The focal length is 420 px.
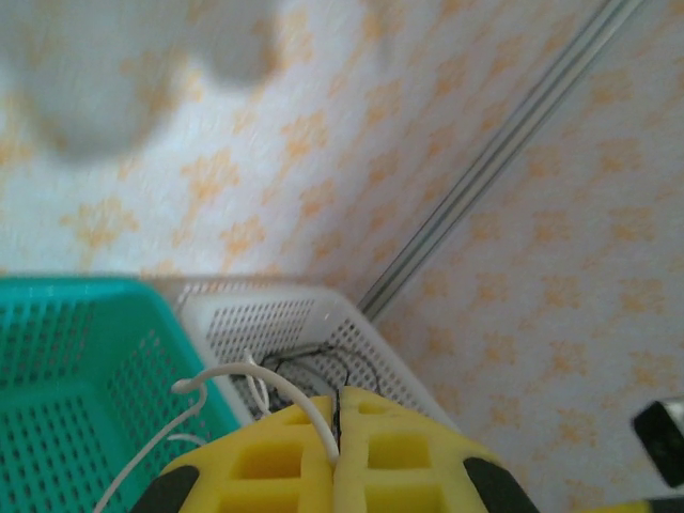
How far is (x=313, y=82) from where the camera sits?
0.357 metres

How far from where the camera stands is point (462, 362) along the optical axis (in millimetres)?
670

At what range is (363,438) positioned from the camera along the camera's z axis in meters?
0.070

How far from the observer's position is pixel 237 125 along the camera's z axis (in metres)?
0.342

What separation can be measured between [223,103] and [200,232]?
0.432 feet

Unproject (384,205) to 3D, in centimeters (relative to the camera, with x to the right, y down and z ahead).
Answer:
(6.4, -7.0, 57.1)

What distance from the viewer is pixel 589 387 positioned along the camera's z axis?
564 millimetres

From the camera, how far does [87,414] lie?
365mm

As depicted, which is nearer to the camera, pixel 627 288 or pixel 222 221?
pixel 222 221

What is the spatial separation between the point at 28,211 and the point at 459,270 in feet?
1.862

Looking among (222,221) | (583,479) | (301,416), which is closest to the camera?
(301,416)

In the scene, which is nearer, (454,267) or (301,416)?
(301,416)

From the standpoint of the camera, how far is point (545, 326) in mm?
599

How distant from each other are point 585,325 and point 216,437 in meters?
0.499

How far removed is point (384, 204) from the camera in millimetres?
569

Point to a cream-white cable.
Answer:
(246, 368)

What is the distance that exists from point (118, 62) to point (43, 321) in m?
0.209

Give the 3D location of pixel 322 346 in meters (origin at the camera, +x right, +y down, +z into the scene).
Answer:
(-0.020, 0.123, 0.580)
